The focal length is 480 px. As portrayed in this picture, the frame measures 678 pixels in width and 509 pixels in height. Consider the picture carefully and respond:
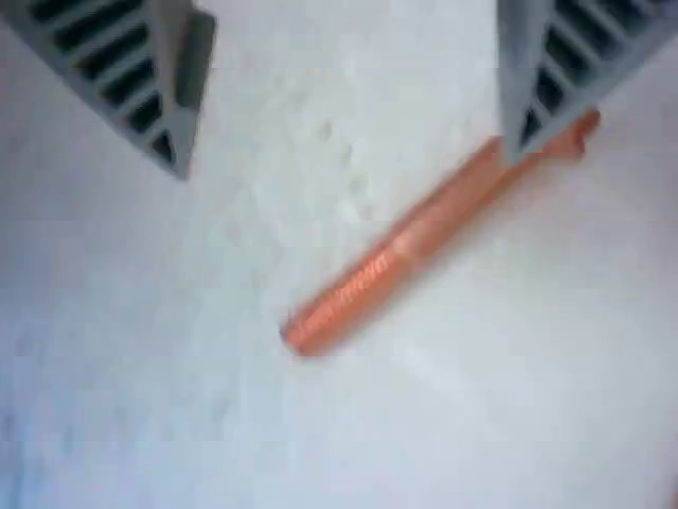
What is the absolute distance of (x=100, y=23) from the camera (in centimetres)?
7.0

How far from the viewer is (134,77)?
7.9 centimetres

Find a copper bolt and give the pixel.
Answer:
(424, 239)

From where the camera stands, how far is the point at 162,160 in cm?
9.2

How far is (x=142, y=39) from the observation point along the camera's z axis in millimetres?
73
